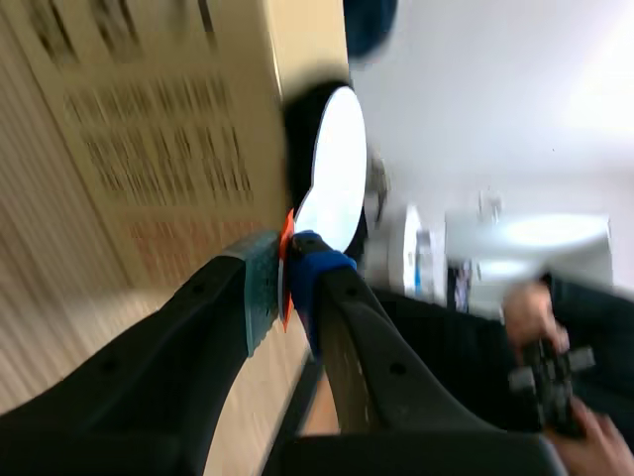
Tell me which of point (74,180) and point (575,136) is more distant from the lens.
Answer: point (575,136)
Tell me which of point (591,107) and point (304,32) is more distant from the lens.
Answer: point (591,107)
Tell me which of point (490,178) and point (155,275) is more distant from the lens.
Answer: point (490,178)
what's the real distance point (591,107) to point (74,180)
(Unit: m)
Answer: about 1.94 m
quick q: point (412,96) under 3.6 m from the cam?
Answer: yes
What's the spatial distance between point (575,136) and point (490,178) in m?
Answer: about 0.62 m
